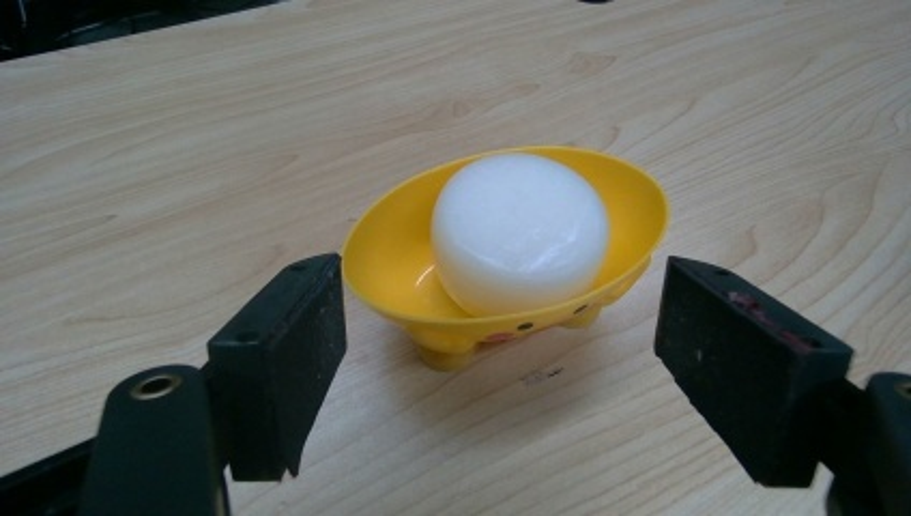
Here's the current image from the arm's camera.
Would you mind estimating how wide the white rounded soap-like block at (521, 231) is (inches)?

Looks like 2.5 in.

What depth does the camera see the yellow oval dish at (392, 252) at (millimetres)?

The yellow oval dish at (392, 252) sits about 187 mm away.

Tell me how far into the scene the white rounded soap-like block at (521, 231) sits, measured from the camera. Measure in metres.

It's 0.161 m away.

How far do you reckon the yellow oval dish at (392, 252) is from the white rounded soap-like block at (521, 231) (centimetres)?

About 5.5 cm apart.

